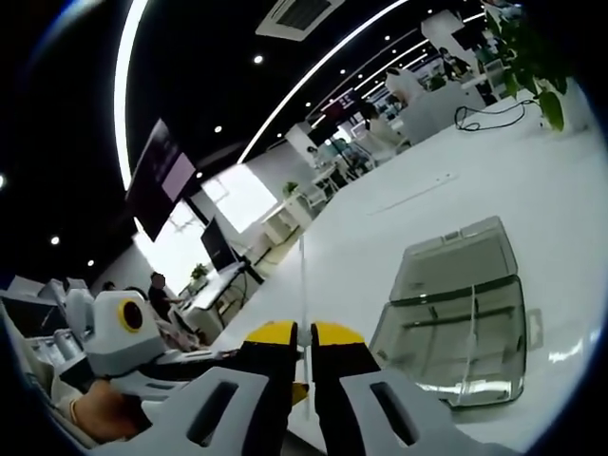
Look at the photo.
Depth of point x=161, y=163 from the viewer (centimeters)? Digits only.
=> 70.4
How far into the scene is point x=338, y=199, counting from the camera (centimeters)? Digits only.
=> 109.9
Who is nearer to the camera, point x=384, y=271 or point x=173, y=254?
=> point x=384, y=271
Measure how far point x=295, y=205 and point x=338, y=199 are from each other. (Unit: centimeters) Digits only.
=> 298.6
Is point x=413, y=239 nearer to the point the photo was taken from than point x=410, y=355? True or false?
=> false
